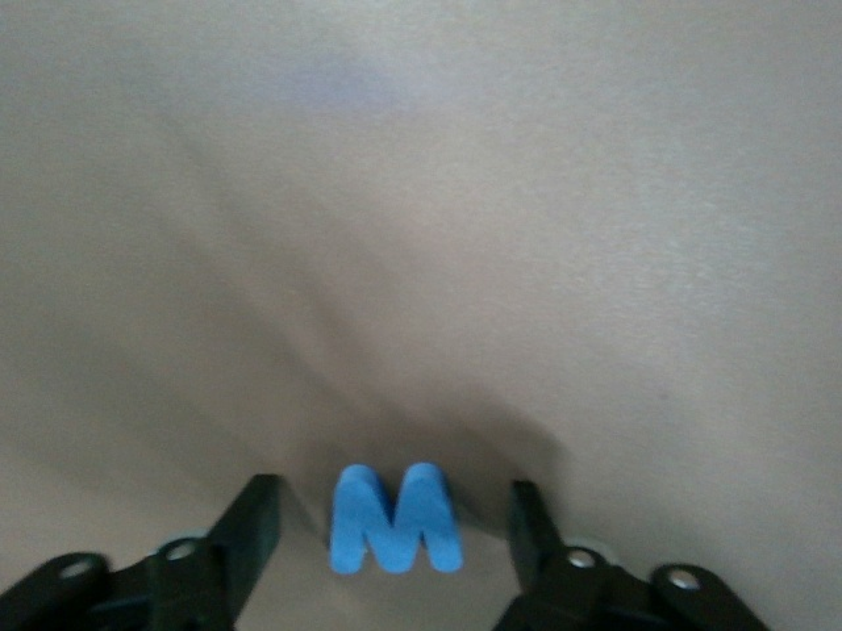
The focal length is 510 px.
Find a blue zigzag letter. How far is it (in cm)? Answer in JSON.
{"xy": [363, 515], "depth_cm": 14.3}
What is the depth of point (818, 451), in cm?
13.9
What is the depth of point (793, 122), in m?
0.120
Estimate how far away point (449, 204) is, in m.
0.128
